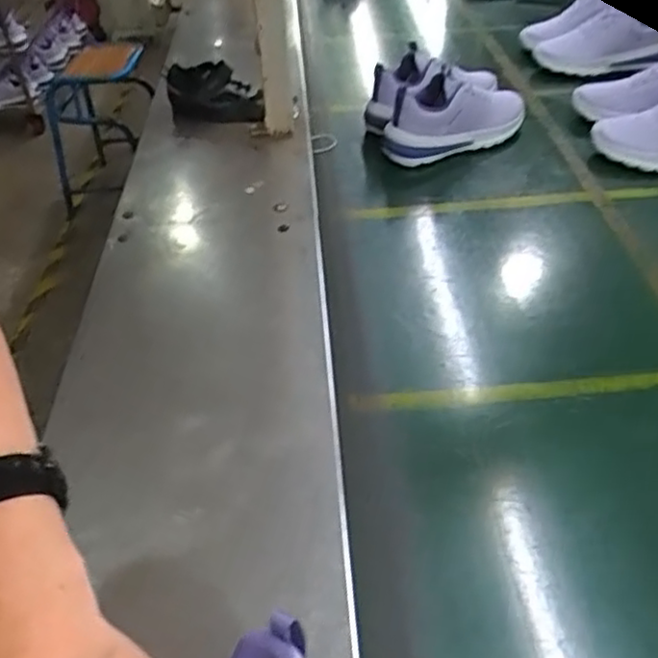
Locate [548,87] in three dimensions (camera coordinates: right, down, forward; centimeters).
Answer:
(39.7, -43.7, 122.4)

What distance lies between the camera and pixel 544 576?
0.527 m

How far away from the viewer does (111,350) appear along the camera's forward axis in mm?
755

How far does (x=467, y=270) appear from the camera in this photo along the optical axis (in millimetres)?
847

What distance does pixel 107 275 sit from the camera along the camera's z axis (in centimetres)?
85.4

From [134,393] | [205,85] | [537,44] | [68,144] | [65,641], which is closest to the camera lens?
[65,641]

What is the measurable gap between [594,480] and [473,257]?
363 millimetres

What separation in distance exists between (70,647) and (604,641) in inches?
15.07

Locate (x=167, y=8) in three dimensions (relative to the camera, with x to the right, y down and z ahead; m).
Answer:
(-0.541, -1.077, 2.277)

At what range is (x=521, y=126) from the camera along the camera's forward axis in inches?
41.29

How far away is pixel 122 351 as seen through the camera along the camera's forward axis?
30.11 inches

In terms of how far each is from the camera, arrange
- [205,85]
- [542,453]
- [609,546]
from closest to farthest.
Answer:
[609,546], [542,453], [205,85]

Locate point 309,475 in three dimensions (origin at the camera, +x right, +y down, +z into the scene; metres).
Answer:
(-0.016, 0.118, 0.544)

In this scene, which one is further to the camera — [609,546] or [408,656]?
[609,546]

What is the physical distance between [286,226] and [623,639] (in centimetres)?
55.4

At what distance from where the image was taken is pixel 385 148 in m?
0.951

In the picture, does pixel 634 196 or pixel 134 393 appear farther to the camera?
pixel 634 196

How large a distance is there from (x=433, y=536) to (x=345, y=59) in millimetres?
947

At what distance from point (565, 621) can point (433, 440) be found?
187mm

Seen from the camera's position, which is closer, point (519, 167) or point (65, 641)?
point (65, 641)

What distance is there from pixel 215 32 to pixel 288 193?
1.283 metres

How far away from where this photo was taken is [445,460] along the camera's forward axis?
611mm

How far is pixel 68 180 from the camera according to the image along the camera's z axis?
6.453 feet
